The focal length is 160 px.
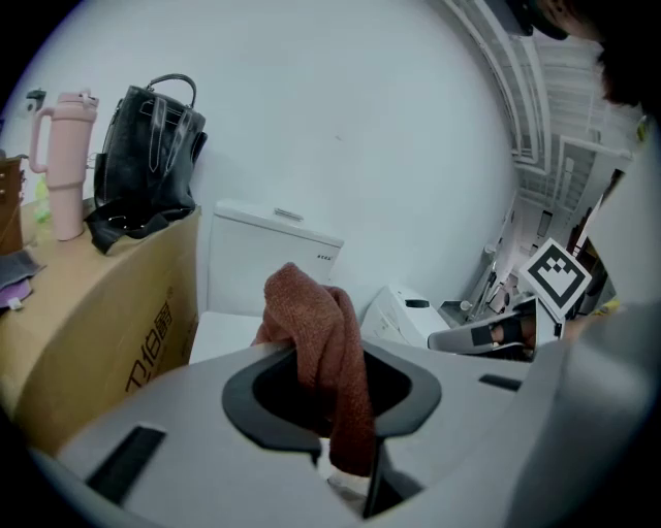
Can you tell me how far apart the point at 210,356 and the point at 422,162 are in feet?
3.705

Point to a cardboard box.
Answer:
(97, 308)

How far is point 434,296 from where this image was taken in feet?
4.668

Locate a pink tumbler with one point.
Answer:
(64, 166)

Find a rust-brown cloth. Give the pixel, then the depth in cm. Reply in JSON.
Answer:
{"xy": [322, 347], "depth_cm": 7.5}

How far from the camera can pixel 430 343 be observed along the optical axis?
159 millimetres

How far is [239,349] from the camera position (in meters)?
0.317

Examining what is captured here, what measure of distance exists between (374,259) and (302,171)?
565mm

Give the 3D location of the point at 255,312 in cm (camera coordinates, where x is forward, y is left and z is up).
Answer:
(44.4, 23.3, -15.8)

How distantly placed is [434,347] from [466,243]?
1668 mm

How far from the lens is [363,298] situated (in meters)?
0.946

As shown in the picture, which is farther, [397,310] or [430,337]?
[397,310]

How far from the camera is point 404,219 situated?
78.8 cm

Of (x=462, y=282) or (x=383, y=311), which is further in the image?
(x=462, y=282)

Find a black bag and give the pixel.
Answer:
(151, 143)

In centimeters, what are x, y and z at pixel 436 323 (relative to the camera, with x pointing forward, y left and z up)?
(75.8, -60.2, -34.9)

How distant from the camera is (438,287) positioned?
4.479ft

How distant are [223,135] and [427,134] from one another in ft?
2.988

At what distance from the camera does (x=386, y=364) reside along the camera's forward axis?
0.217ft

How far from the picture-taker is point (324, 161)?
1.685ft

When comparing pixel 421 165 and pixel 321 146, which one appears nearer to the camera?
pixel 321 146
